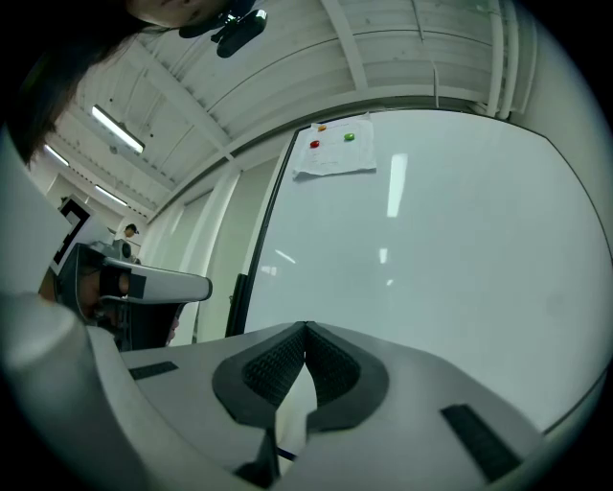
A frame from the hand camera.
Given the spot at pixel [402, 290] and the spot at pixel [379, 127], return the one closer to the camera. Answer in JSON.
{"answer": "spot at pixel [402, 290]"}
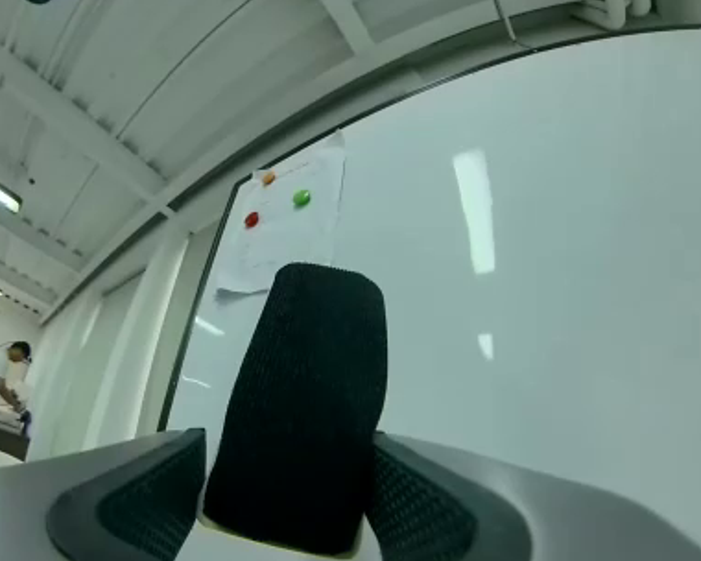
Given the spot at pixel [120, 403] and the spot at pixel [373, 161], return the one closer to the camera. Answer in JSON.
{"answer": "spot at pixel [373, 161]"}
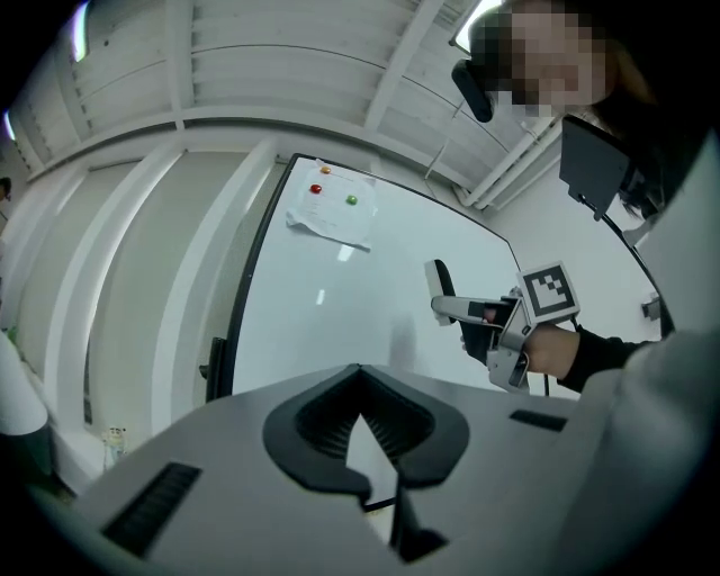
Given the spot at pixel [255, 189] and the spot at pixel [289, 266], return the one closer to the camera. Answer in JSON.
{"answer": "spot at pixel [289, 266]"}
